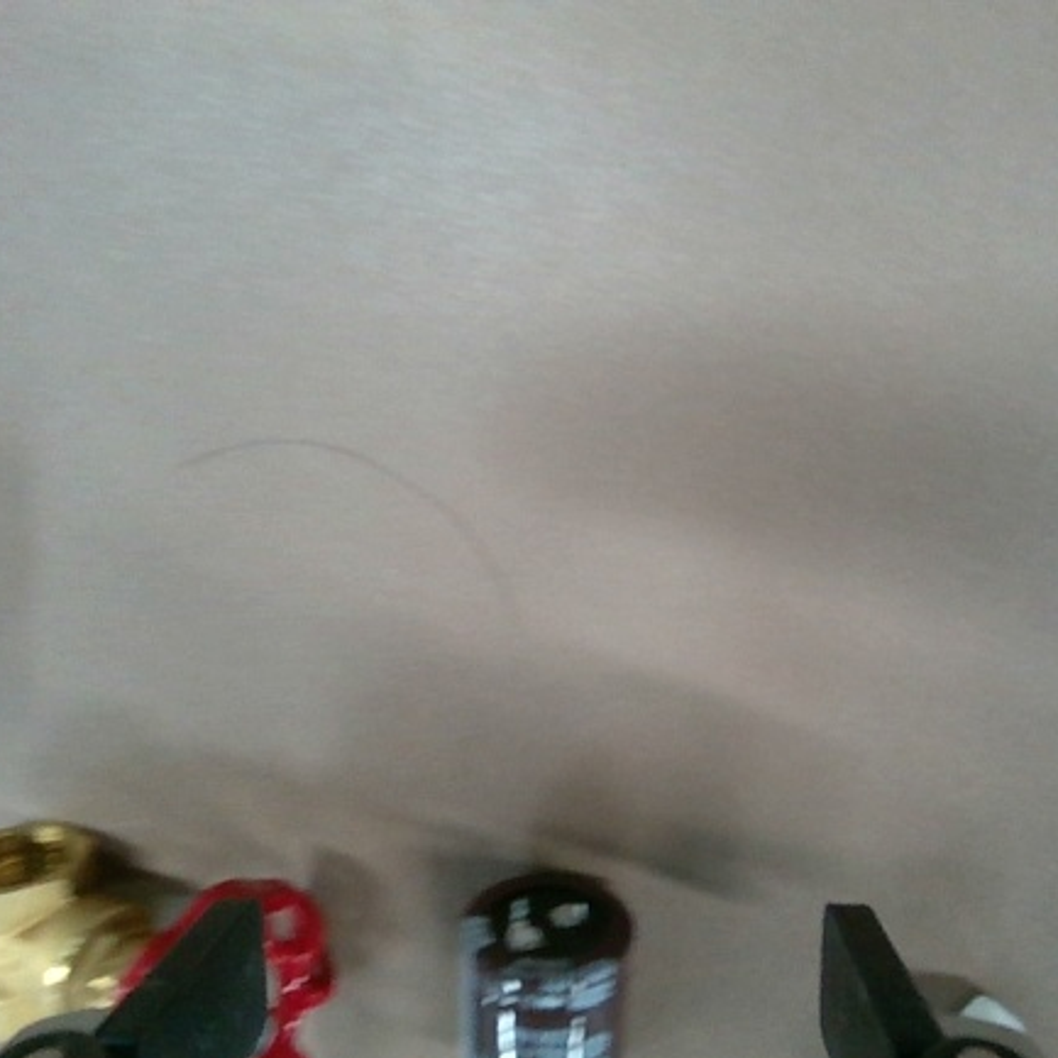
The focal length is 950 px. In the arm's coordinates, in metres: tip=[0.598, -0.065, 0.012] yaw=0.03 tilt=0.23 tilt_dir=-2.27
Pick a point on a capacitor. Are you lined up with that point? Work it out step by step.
Capacitor: pixel (541, 1034)
Spot straight below the gripper: (542, 954)
Error right in the picture: about 0.003 m
Error up in the picture: about -0.006 m
Picture right, in the arm's axes = (cos(yaw), sin(yaw)) = (cos(0.03), sin(0.03)) = (1.000, 0.030)
Picture up, in the arm's axes = (-sin(yaw), cos(yaw)) = (-0.030, 1.000)
Move = error right * picture right + error up * picture up = 0.003 * (1.000, 0.030) + (-0.006) * (-0.030, 1.000) = (0.003, -0.006) m
Goal = tip + move = (0.598, -0.065) + (0.003, -0.006) = (0.601, -0.071) m
Length of the move = sqrt(0.003^2 + (-0.006)^2) = 0.007 m
Lined up (within 0.02 m)? 0.007 < 0.02, so yes
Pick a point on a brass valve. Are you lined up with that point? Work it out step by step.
Brass valve: pixel (35, 939)
Spot straight below the gripper: (542, 954)
Error right in the picture: about -0.094 m
Error up in the picture: about -0.001 m
Picture right, in the arm's axes = (cos(yaw), sin(yaw)) = (cos(0.03), sin(0.03)) = (1.000, 0.030)
Picture up, in the arm's axes = (-sin(yaw), cos(yaw)) = (-0.030, 1.000)
Move = error right * picture right + error up * picture up = -0.094 * (1.000, 0.030) + (-0.001) * (-0.030, 1.000) = (-0.094, -0.004) m
Goal = tip + move = (0.598, -0.065) + (-0.094, -0.004) = (0.504, -0.069) m
Length of the move = sqrt((-0.094)^2 + (-0.004)^2) = 0.094 m
Lined up (within 0.02 m)? 0.094 >= 0.02, so no
